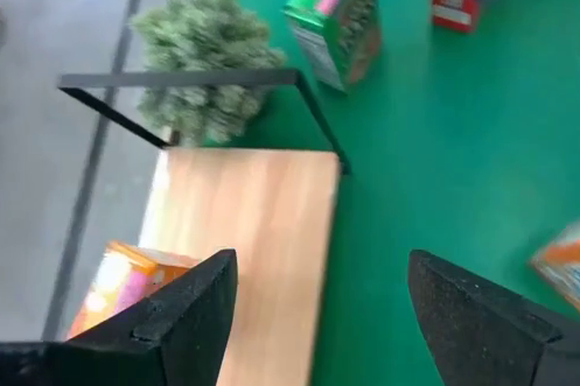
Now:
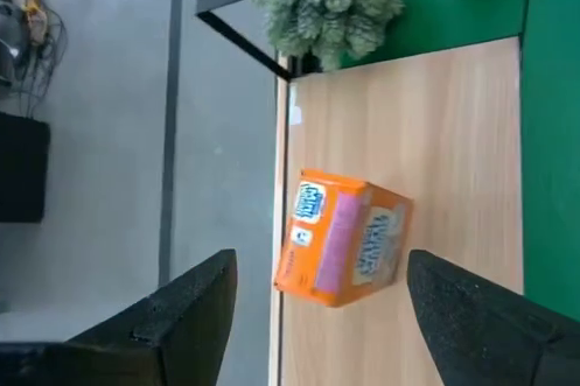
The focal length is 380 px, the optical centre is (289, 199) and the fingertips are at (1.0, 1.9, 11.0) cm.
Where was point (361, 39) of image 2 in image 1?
[214, 130]
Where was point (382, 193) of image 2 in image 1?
[179, 272]
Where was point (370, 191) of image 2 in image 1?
[162, 271]
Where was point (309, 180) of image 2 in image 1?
[111, 253]
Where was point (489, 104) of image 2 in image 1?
[309, 203]
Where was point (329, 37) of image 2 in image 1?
[188, 123]
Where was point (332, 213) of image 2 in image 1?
[121, 287]
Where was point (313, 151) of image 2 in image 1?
[170, 215]
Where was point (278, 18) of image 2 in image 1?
[147, 97]
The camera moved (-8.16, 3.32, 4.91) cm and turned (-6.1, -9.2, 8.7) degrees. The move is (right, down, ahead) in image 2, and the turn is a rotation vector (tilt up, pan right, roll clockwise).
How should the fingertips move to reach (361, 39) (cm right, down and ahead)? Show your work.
Same point in image 1: (214, 130)
Lens distortion: small
Without the rotation = (214, 130) rotated by (6.1, 9.2, -8.7) degrees = (262, 97)
Shift in x = 262 - 361 = -99 px
Pixels from centre = 262 - 289 = -27 px
Depth = (focal length * move right - pixels from centre * move ahead) / shift = (380 * (-8.16) - (-27) * 4.91) / (-99) = (-3100.8 - (-132.57)) / (-99) = -2968.23 / (-99) = 30.0 cm
Right of the camera: about 5.7 cm
Down from the camera: about -12.8 cm
Offset = (right, down, depth) - fingertips = (5.7, -12.8, 30.0) - (1.0, 1.9, 11.0) = (4.7, -14.7, 19.0) cm
If I closed now, would that point be between the fingertips? no
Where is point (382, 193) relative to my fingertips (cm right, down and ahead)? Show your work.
Same point in image 1: (179, 272)
Lens distortion: small
Without the rotation = (179, 272) rotated by (6.1, 9.2, -8.7) degrees = (252, 240)
Shift in x = 252 - 382 = -130 px
Pixels from centre = 252 - 289 = -37 px
Depth = (focal length * move right - pixels from centre * move ahead) / shift = (380 * (-8.16) - (-37) * 4.91) / (-130) = (-3100.8 - (-181.67)) / (-130) = -2919.13 / (-130) = 22.5 cm
Right of the camera = (x - centre x) * depth / focal length = (382 - 289) * 22.5 / 380 = 5.5 cm
Down from the camera = (y - centre y) * depth / focal length = (193 - 199) * 22.5 / 380 = -0.4 cm
Offset = (right, down, depth) - fingertips = (5.5, -0.4, 22.5) - (1.0, 1.9, 11.0) = (4.5, -2.3, 11.5) cm
If I closed now, would that point be between the fingertips? no
